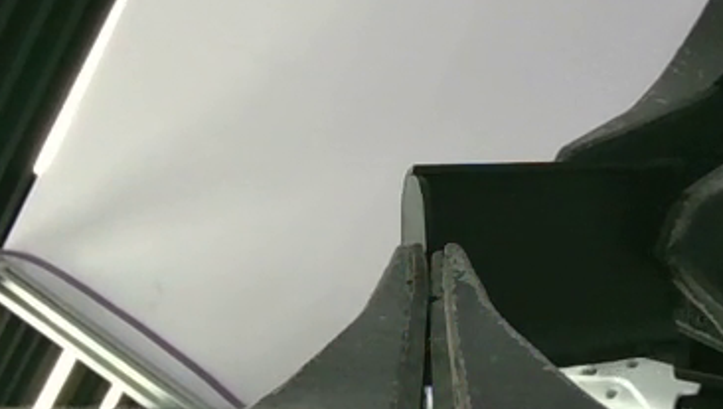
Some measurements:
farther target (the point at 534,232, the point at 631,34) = The point at 631,34.
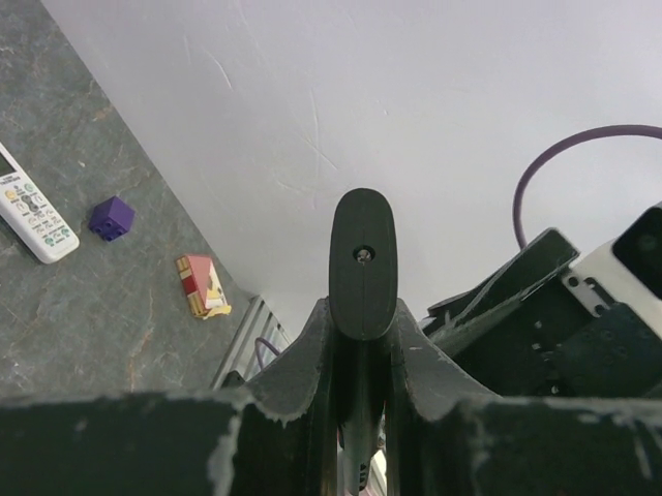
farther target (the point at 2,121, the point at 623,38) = The point at 623,38.
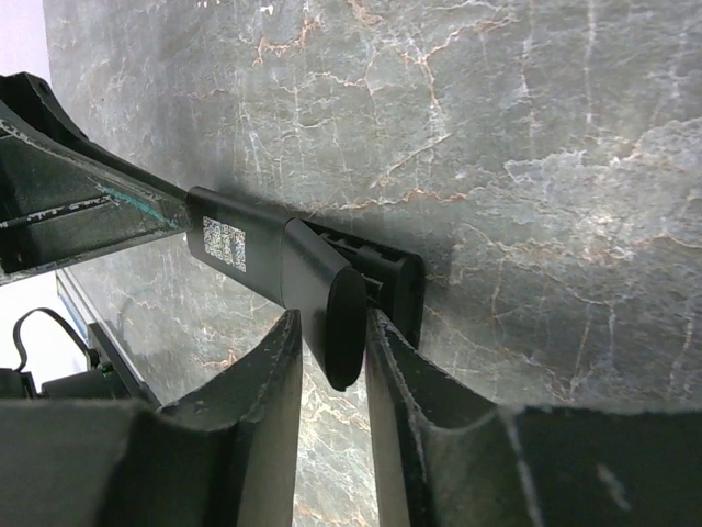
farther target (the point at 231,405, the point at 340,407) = The point at 340,407.
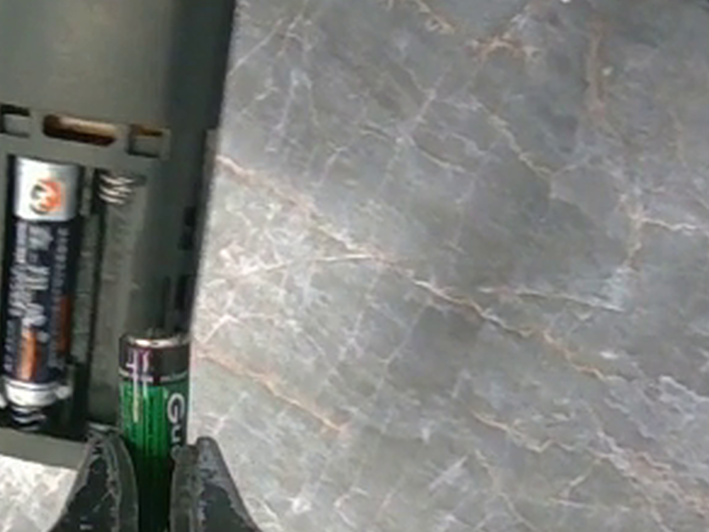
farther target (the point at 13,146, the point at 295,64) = The point at 295,64.
